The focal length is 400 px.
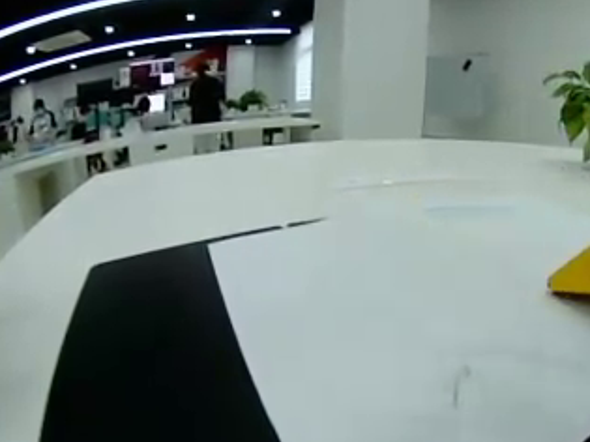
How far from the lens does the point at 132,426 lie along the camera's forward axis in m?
0.141

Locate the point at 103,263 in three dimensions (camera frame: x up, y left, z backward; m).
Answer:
(-0.030, 0.176, -0.328)

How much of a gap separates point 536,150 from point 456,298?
1144mm

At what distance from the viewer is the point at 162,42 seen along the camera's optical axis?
640.9 cm

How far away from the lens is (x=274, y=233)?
0.346 metres

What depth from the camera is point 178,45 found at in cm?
654.2

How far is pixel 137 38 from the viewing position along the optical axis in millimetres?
5983

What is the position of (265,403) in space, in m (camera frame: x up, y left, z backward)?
(-0.073, 0.015, -0.148)

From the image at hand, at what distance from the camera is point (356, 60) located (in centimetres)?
271.2

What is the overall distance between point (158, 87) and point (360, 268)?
16.904 feet

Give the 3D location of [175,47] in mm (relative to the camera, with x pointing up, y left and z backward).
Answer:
(3179, 2340, -6539)

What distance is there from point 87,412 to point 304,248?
20.1 centimetres

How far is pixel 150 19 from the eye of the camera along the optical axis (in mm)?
5787

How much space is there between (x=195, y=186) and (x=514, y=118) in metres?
3.018

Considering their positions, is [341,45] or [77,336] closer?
[77,336]

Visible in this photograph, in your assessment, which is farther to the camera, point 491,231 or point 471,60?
point 471,60

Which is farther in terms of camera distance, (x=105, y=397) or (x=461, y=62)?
(x=461, y=62)

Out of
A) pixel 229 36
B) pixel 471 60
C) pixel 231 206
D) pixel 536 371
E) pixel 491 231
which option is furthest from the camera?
pixel 229 36

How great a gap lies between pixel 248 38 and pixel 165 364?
7452 mm

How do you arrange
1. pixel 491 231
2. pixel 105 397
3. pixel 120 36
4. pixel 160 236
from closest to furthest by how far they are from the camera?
pixel 105 397 → pixel 491 231 → pixel 160 236 → pixel 120 36

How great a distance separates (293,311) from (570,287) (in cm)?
15.8

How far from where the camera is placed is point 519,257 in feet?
0.810

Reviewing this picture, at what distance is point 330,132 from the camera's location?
297.9cm
